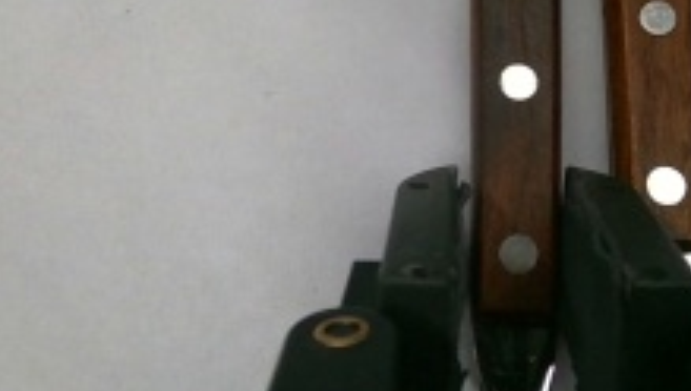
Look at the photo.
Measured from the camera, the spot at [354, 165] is 4.4 in away.
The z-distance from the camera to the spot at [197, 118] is 4.6 in.
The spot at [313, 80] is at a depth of 4.5 in.
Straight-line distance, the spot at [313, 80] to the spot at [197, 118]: 0.8 in.
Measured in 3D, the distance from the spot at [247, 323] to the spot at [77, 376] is 1.1 in.
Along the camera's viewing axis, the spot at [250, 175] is 4.5 in out.
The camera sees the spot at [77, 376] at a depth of 4.4 in.
